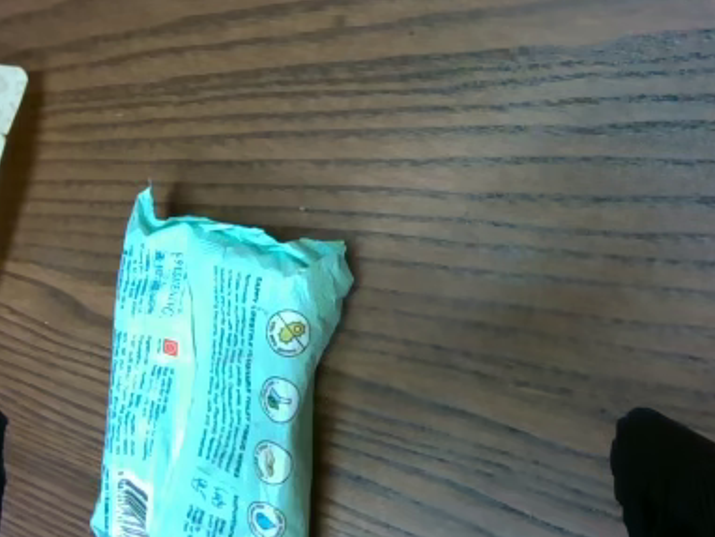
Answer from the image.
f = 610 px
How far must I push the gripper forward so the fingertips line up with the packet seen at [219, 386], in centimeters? 6.9
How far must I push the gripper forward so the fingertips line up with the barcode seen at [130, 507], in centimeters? 6.4
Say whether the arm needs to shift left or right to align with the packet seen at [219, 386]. left
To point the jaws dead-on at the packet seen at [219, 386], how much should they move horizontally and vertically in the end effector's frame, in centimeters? 3.1 left; 4.8 down
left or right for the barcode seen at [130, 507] left
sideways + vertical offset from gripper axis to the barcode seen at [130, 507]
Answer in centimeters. 6.2 left; 9.4 down
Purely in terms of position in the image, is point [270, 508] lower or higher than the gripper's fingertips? lower
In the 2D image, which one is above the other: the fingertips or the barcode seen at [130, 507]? the fingertips
